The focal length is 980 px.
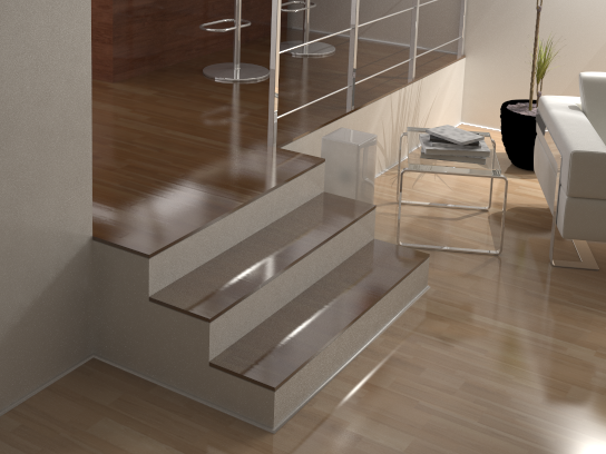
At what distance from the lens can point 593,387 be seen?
3.58 meters

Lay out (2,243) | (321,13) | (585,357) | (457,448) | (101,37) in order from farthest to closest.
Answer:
(321,13), (101,37), (585,357), (457,448), (2,243)

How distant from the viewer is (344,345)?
3580mm

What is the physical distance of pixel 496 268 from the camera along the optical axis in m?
4.41

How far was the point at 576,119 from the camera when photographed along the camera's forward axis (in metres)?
4.51

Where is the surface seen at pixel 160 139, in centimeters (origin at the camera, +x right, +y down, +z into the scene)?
(-64, -39, 438)

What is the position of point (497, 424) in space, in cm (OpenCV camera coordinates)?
(61, 61, 335)

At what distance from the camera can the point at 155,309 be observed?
11.0ft

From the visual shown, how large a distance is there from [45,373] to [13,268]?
0.44m

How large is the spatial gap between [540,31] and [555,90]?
37 cm

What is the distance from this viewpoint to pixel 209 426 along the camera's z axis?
3.24 metres

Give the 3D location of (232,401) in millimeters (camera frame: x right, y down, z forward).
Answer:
(-231, 544, 3289)

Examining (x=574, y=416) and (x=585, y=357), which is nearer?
(x=574, y=416)

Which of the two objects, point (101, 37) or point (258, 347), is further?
point (101, 37)

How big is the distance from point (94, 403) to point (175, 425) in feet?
0.96

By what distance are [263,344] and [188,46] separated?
9.23 feet

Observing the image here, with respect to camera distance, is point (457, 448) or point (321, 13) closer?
point (457, 448)

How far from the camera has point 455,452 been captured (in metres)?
3.20

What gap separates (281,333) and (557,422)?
0.93 m

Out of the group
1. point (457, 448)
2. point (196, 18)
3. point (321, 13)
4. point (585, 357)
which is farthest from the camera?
point (321, 13)

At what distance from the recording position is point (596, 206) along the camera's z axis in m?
4.18

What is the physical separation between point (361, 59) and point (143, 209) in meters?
2.72

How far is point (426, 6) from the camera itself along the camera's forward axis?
6.22 m
